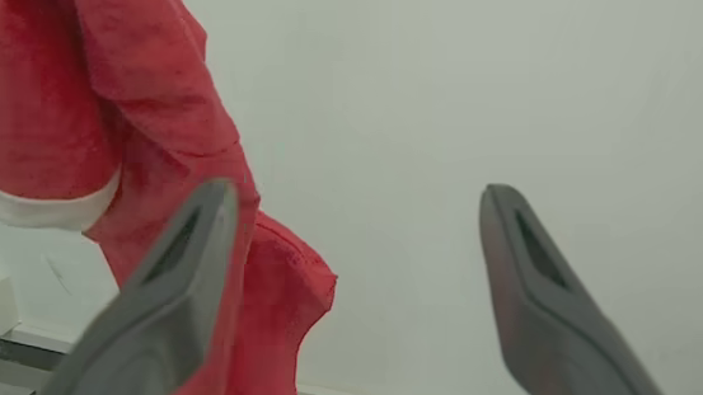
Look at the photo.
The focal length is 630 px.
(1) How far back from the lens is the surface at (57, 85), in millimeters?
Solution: 154 mm
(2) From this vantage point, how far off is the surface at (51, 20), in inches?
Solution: 5.9 in
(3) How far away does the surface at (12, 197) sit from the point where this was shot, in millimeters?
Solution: 163 mm
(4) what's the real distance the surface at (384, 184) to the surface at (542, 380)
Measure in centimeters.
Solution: 61.1 cm
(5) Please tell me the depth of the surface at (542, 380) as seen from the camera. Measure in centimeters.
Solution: 8.2 cm
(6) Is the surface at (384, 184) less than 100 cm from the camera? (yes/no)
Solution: yes
